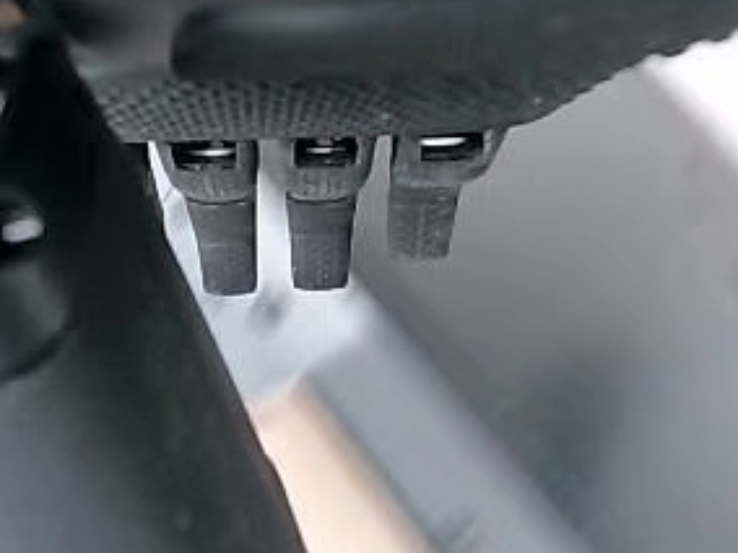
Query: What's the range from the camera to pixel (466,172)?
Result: 14.1 cm
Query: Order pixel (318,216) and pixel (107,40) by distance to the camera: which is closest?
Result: pixel (107,40)
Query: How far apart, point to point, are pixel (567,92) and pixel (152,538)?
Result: 5.9 cm
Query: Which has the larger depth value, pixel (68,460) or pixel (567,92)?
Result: pixel (567,92)
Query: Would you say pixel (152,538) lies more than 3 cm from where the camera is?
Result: yes
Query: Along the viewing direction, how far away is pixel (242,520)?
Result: 7.3 cm
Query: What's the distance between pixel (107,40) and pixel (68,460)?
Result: 3.2 cm
